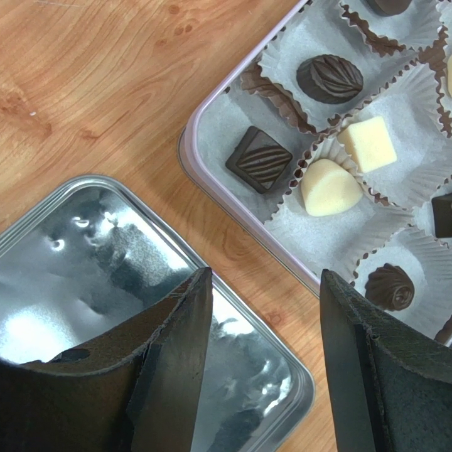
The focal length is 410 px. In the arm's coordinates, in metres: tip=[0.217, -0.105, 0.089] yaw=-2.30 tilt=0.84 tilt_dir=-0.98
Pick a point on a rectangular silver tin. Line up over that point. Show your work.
Rectangular silver tin: at (88, 261)
Where the gripper would land: (227, 253)
Gap right in the image: about -0.072 m
Gap up in the image: about -0.002 m
Image right, in the arm's axes = (cos(yaw), sin(yaw)) = (cos(-2.30), sin(-2.30)) = (-0.666, -0.746)
Image up, in the arm's axes = (-sin(yaw), cos(yaw)) = (0.746, -0.666)
Move = gap right * image right + gap up * image up = -0.072 * (-0.666, -0.746) + (-0.002) * (0.746, -0.666) = (0.046, 0.055) m
Goal = tip + move = (0.217, -0.105) + (0.046, 0.055) = (0.263, -0.050) m
Distance to move = sqrt(0.046^2 + 0.055^2) = 0.072 m
Lined up before the move (within 0.02 m)? 0.072 >= 0.02, so no
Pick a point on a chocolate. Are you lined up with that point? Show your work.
Chocolate: at (328, 74)
Where the gripper would land: (227, 253)
Gap right in the image: about 0.049 m
Gap up in the image: about 0.096 m
Image right, in the arm's axes = (cos(yaw), sin(yaw)) = (cos(-2.30), sin(-2.30)) = (-0.666, -0.746)
Image up, in the arm's axes = (-sin(yaw), cos(yaw)) = (0.746, -0.666)
Move = gap right * image right + gap up * image up = 0.049 * (-0.666, -0.746) + 0.096 * (0.746, -0.666) = (0.039, -0.100) m
Goal = tip + move = (0.217, -0.105) + (0.039, -0.100) = (0.256, -0.205) m
Distance to move = sqrt(0.039^2 + (-0.100)^2) = 0.107 m
Lined up (within 0.02 m)? 0.107 >= 0.02, so no
